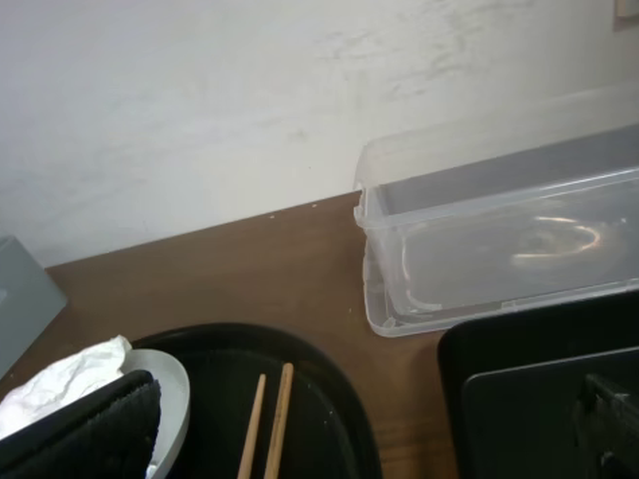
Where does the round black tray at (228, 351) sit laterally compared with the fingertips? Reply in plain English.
Measured sideways from the fingers, the position of the round black tray at (228, 351) is 12.0 cm left.
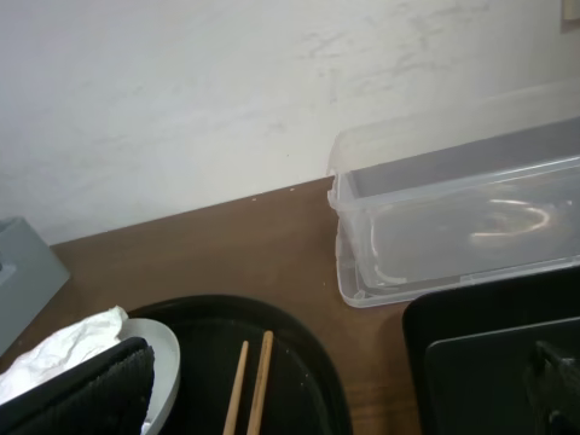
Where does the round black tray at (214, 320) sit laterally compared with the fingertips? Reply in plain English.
Measured sideways from the fingers, the position of the round black tray at (214, 320) is 12.0 cm left.
